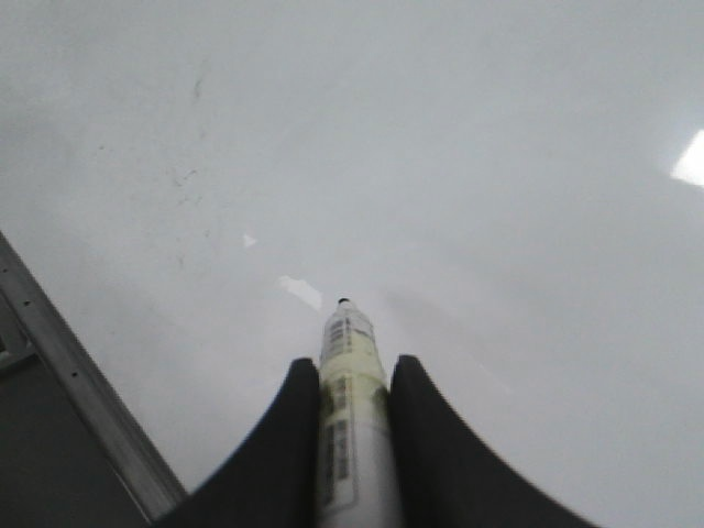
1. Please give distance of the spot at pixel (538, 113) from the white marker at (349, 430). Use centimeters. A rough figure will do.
17
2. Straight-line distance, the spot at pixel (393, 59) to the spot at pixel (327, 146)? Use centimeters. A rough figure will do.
5
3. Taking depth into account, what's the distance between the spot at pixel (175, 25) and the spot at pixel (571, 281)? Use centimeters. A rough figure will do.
27
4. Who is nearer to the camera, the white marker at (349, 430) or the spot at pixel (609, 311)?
white marker at (349, 430)
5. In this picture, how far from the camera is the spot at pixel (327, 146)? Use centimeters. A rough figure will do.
26
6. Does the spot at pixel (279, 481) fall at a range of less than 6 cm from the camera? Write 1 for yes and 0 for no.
0
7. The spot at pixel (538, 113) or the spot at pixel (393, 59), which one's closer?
spot at pixel (538, 113)
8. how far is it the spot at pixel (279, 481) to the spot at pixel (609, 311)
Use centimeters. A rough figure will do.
16
